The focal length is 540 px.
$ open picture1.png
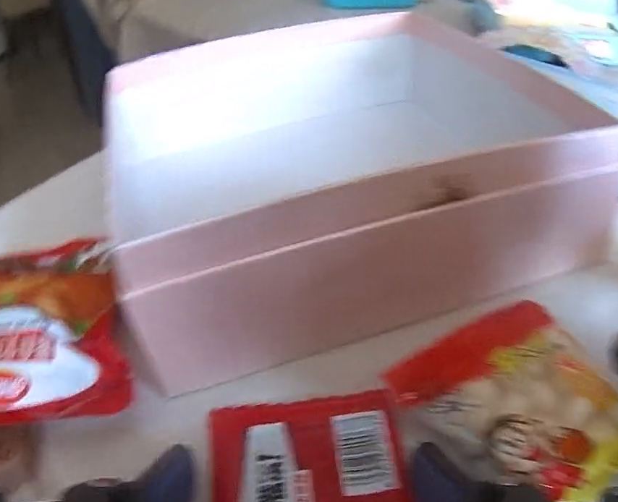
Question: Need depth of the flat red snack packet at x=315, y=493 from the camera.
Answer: approximately 12.3 cm

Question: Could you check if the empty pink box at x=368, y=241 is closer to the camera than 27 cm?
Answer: yep

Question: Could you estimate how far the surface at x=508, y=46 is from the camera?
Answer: approximately 65.9 cm

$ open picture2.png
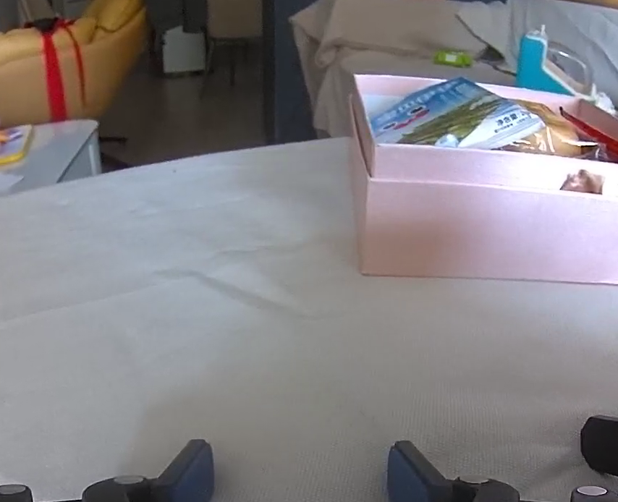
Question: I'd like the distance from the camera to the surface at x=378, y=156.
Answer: approximately 23.8 cm

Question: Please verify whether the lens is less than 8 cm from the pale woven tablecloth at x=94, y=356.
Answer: nope

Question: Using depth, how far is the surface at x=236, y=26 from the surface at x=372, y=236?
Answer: approximately 296.5 cm

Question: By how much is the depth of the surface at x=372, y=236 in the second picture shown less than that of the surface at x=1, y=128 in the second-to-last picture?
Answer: 175.9 cm

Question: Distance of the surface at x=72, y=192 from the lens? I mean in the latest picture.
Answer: approximately 36.9 cm

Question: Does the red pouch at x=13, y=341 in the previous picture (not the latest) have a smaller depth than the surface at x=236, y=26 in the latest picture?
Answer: yep

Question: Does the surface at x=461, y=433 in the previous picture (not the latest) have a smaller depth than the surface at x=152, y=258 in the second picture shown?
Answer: yep

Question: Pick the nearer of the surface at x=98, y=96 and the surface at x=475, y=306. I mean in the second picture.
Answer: the surface at x=475, y=306

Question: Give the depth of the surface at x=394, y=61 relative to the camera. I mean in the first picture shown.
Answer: approximately 34.4 cm

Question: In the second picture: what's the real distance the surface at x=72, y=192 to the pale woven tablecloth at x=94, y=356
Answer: approximately 20.5 cm

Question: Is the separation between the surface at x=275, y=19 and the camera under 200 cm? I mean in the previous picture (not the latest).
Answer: yep

